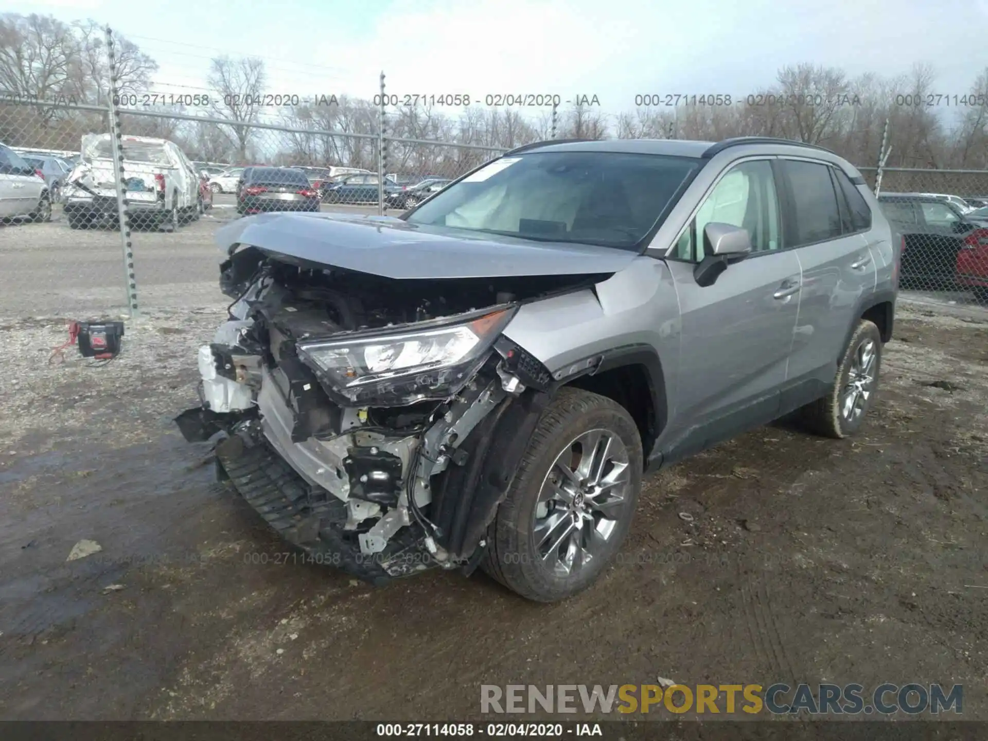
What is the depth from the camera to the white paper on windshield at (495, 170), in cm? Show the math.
Edges: (463, 180), (520, 158)
Actual span across the view ≈ 37.3 cm
Span in pixels = √((520 − 463)² + (180 − 158)²) = 61 px
Focal length ≈ 720 px
Depth = focal length × actual span / span in pixels = 720 × 37.3 / 61 = 440.3 cm
